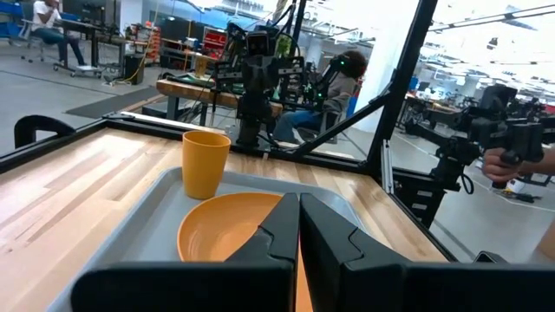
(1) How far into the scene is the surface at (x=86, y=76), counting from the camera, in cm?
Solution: 511.1 centimetres.
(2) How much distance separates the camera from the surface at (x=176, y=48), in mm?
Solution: 4957 millimetres.
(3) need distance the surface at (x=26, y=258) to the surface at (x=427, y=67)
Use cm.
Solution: 560.5 centimetres.
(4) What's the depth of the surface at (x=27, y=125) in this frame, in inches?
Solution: 21.3 inches.
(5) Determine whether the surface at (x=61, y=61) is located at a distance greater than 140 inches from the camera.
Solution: Yes.
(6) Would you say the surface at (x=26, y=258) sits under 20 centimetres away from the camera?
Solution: No.
